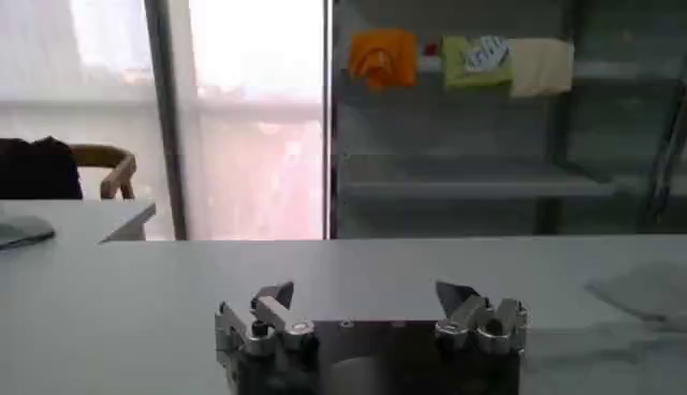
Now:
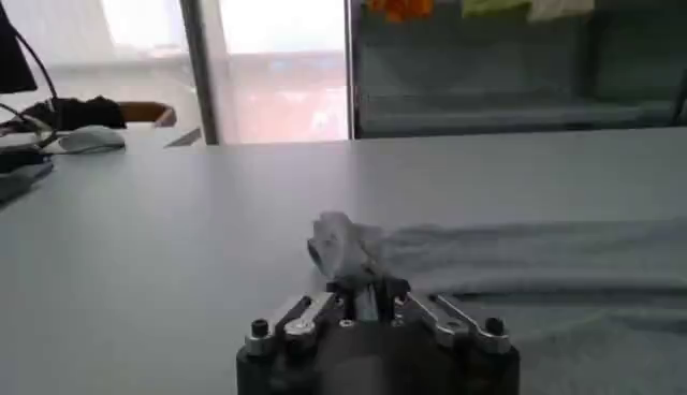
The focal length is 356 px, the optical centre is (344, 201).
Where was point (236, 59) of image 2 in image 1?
[207, 107]
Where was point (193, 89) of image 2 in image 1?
[159, 135]
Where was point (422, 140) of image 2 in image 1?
[411, 244]
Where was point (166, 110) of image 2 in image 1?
[126, 156]
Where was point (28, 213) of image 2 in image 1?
out of view
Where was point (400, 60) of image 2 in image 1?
[379, 121]
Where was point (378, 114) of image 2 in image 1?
[356, 181]
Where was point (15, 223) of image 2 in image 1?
out of view
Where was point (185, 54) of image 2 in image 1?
[152, 99]
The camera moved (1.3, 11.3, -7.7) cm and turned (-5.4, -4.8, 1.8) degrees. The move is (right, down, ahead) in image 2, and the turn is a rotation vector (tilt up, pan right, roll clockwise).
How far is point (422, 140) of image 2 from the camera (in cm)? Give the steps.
In image 1: (411, 244)
Lens distortion: small
With the camera's turn undone = (411, 244) rotated by (5.4, 4.8, -1.8) degrees = (443, 208)
Parallax in y = 208 − 140 = 68 px
Pixels from centre = 208 − 201 = 7 px
Depth = (focal length × move down − pixels from centre × move ahead) ÷ parallax = (356 × 11.3 − 7 × (-7.7)) ÷ 68 = (4022.8 − (-53.9)) ÷ 68 = 4076.7 ÷ 68 = 60.0 cm
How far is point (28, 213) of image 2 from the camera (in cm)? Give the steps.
In image 1: out of view, so can't triangulate
Depth ≈ 37.4 cm
